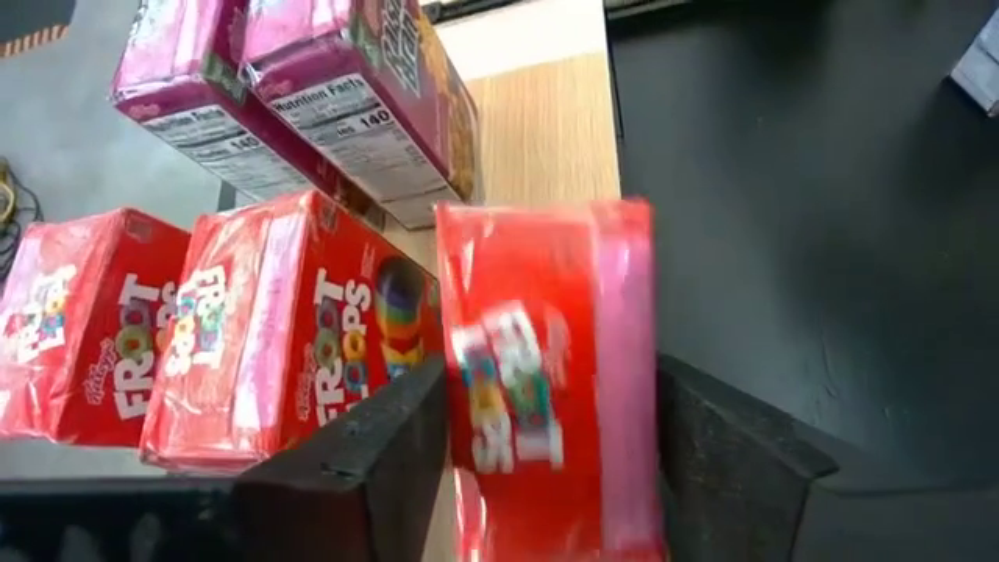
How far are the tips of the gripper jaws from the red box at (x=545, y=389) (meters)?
approximately 0.016 m

